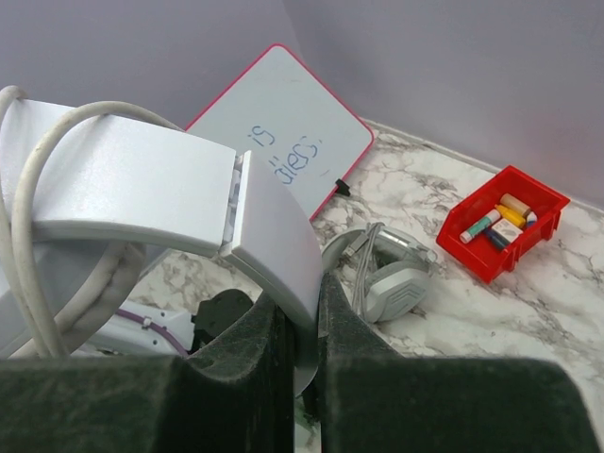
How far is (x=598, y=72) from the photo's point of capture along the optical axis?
1.729ft

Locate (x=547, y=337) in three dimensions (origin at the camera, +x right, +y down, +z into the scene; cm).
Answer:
(36.5, 16.5, 58.4)

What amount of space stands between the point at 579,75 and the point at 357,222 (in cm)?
44.4

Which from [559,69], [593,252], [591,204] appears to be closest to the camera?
[559,69]

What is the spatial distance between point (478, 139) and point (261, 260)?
803mm

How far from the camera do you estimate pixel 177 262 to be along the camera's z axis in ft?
3.051

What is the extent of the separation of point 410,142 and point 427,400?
939mm

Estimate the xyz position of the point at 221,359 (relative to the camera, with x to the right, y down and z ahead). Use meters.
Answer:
(-0.015, 0.024, 0.075)

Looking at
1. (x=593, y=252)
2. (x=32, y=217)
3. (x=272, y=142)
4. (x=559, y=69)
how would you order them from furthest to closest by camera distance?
(x=272, y=142) → (x=593, y=252) → (x=559, y=69) → (x=32, y=217)

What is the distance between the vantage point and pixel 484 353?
0.600 meters

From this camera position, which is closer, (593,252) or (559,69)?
(559,69)

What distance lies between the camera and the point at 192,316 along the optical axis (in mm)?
510

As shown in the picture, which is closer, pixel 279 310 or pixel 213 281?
pixel 279 310

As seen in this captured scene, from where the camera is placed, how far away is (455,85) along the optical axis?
73.5 centimetres

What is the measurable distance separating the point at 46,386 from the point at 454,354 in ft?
2.169

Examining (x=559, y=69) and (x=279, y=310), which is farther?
(x=559, y=69)

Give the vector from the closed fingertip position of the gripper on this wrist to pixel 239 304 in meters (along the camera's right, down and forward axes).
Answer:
(-0.071, 0.065, 0.300)

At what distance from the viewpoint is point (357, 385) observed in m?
0.032

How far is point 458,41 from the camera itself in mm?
663

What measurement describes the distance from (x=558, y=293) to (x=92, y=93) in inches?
34.45

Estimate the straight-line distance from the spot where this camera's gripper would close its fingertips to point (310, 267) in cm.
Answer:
3.9

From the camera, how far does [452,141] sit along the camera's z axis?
0.846 m

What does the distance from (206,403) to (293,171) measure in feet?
2.672

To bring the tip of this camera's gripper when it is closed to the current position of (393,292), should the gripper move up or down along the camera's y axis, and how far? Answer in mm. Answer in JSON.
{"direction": "down", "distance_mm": 80}

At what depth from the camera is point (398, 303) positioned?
0.628 meters

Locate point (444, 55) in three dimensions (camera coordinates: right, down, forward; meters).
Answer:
(0.250, -0.301, 0.706)

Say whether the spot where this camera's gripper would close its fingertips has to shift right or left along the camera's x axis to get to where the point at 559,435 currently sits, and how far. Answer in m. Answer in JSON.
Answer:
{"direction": "right", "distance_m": 0.016}
